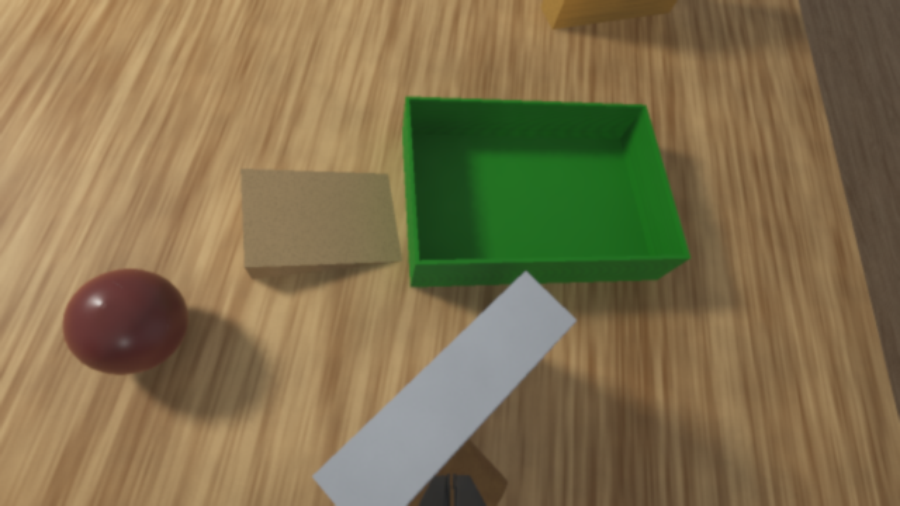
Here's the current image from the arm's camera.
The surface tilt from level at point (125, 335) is 37 degrees.
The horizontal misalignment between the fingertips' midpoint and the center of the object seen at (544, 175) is 0.199 m.
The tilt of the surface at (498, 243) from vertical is 90 degrees.
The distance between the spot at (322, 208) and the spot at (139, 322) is 0.126 m.
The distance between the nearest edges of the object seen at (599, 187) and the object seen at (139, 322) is 0.129 m.
